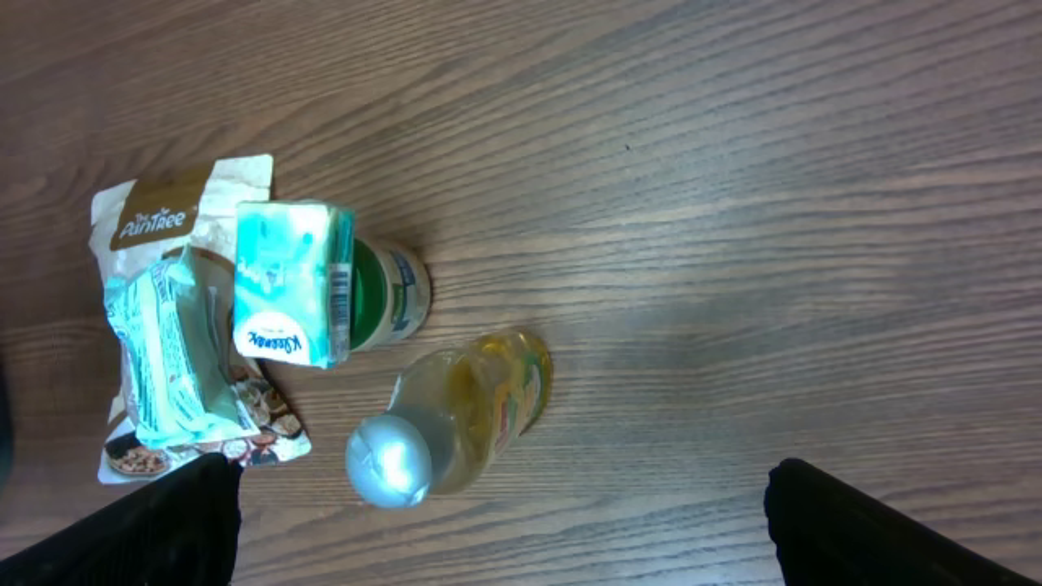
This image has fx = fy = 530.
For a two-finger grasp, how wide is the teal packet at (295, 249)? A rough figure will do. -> 5 centimeters.
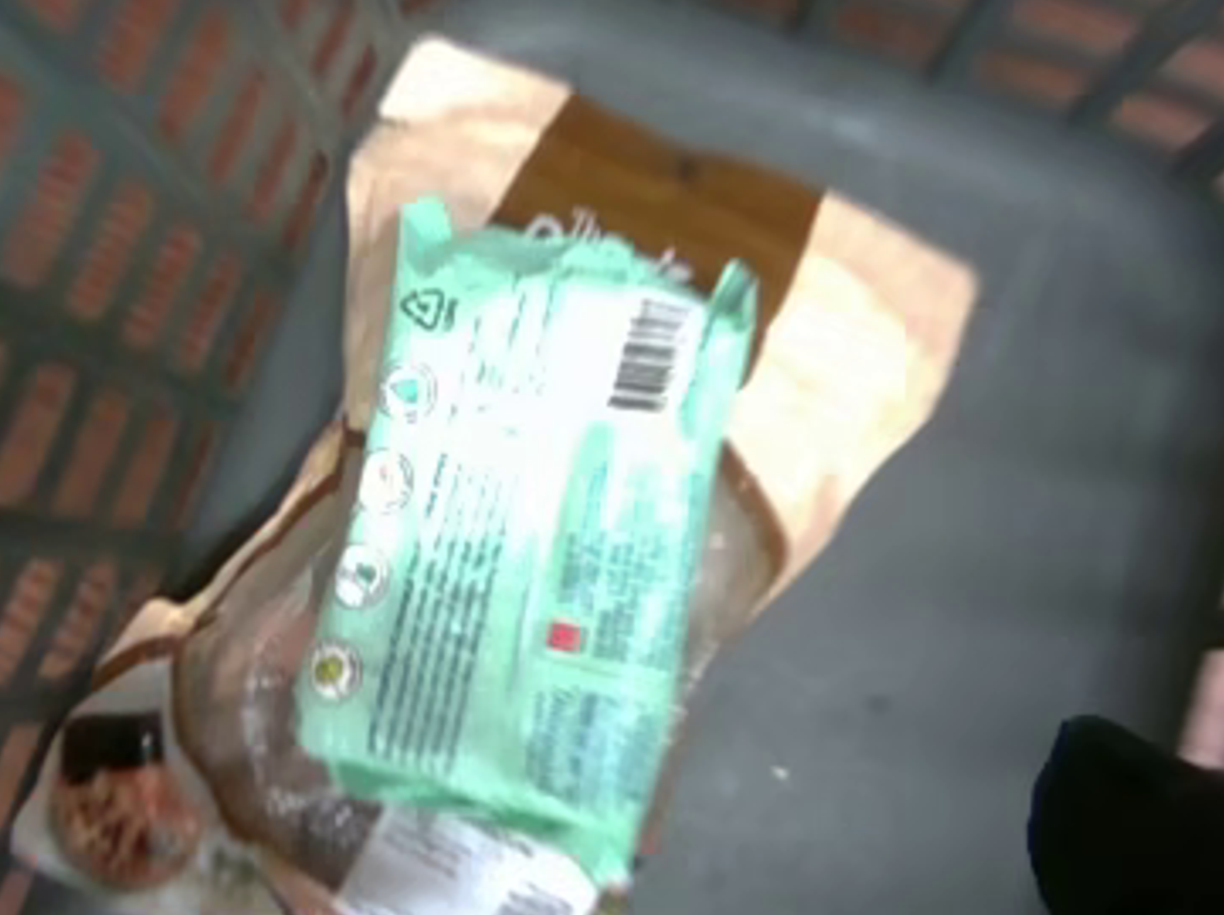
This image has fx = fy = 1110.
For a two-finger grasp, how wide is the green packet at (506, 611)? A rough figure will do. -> 7 centimeters.
